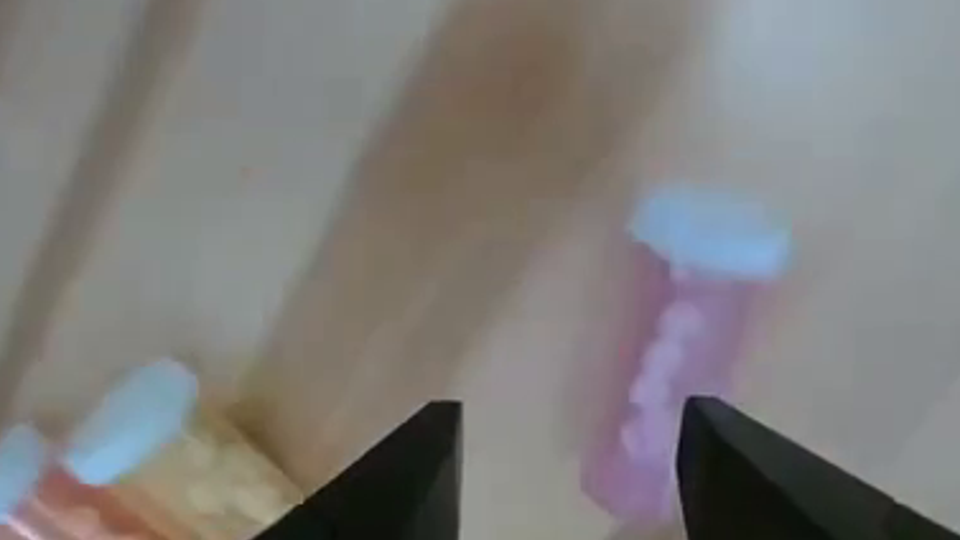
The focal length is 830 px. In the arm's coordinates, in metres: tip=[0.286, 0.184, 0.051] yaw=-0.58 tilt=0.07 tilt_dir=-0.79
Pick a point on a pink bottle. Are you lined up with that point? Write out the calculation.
Pink bottle: at (709, 243)
Going straight down, the gripper lands at: (530, 282)
Offset right in the picture ≈ 0.036 m
Offset up in the picture ≈ 0.008 m
Picture right, in the arm's axes = (cos(yaw), sin(yaw)) = (cos(-0.58), sin(-0.58)) = (0.836, -0.548)
Picture up, in the arm's axes = (-sin(yaw), cos(yaw)) = (0.548, 0.836)
Move = offset right * picture right + offset up * picture up = 0.036 * (0.836, -0.548) + 0.008 * (0.548, 0.836) = (0.034, -0.013) m
New position = tip + move = (0.286, 0.184) + (0.034, -0.013) = (0.320, 0.171) m
Distance to move = sqrt(0.034^2 + (-0.013)^2) = 0.036 m
Lined up (within 0.02 m)? 0.036 >= 0.02, so no
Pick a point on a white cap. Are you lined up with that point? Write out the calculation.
White cap: at (138, 419)
Going straight down, the gripper lands at: (530, 282)
Offset right in the picture ≈ -0.076 m
Offset up in the picture ≈ -0.023 m
Picture right, in the arm's axes = (cos(yaw), sin(yaw)) = (cos(-0.58), sin(-0.58)) = (0.836, -0.548)
Picture up, in the arm's axes = (-sin(yaw), cos(yaw)) = (0.548, 0.836)
Move = offset right * picture right + offset up * picture up = -0.076 * (0.836, -0.548) + (-0.023) * (0.548, 0.836) = (-0.076, 0.022) m
New position = tip + move = (0.286, 0.184) + (-0.076, 0.022) = (0.210, 0.206) m
Distance to move = sqrt((-0.076)^2 + 0.022^2) = 0.079 m
Lined up (within 0.02 m)? 0.079 >= 0.02, so no
